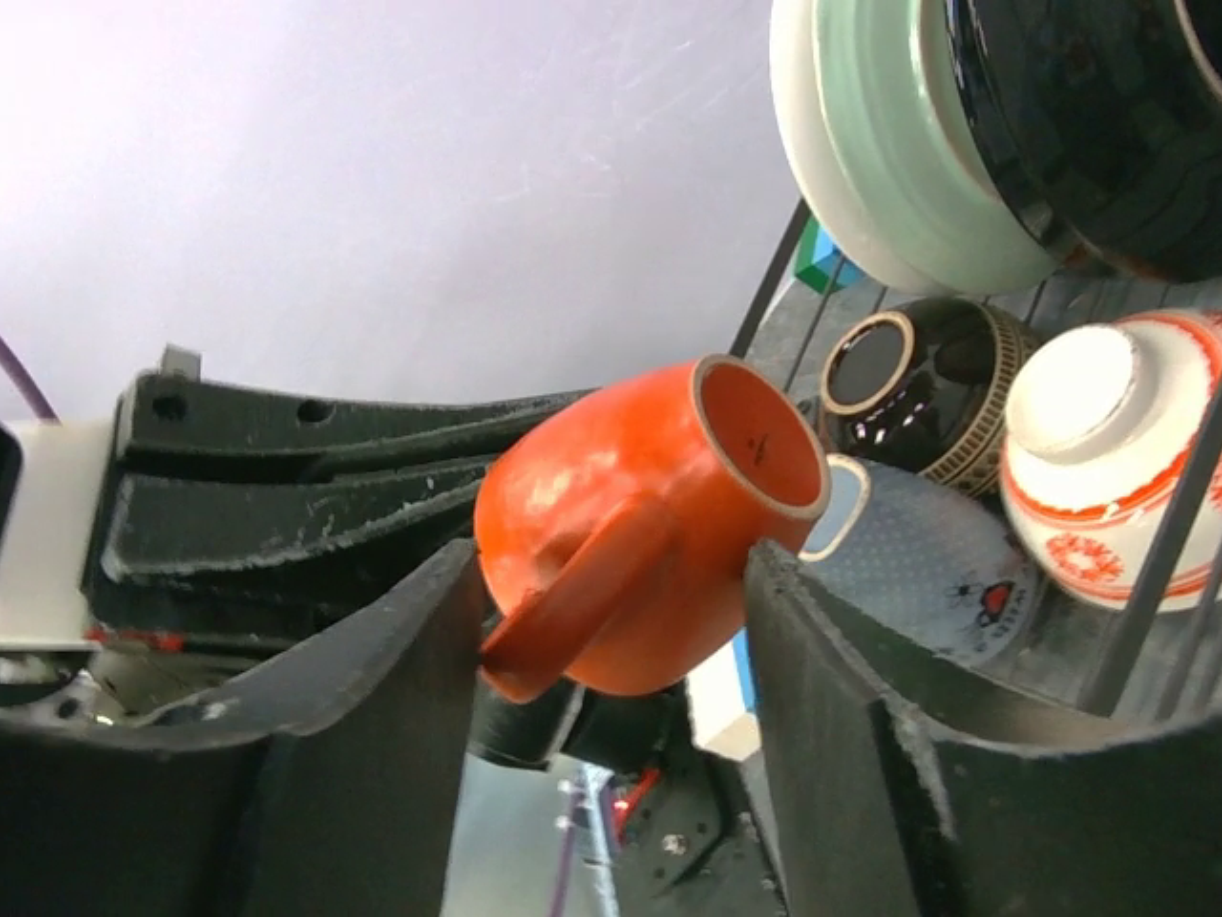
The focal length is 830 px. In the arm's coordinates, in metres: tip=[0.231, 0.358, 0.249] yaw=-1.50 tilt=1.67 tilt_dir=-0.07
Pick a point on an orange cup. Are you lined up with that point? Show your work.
Orange cup: pixel (669, 472)
Where the gripper would land if lowered vertically: (613, 554)
Offset right in the image ≈ 0.017 m
Offset up in the image ≈ 0.007 m
Image right, in the arm's axes = (cos(yaw), sin(yaw)) = (cos(-1.50), sin(-1.50)) = (0.071, -0.997)
Image up, in the arm's axes = (-sin(yaw), cos(yaw)) = (0.997, 0.071)
Move = offset right · image right + offset up · image up = 0.017 · (0.071, -0.997) + 0.007 · (0.997, 0.071) = (0.008, -0.016) m
Target = tip + move = (0.231, 0.358) + (0.008, -0.016) = (0.239, 0.342) m
Length of the move = √(0.008² + (-0.016)²) = 0.018 m
Lined up (within 0.02 m)? 0.018 < 0.02, so yes
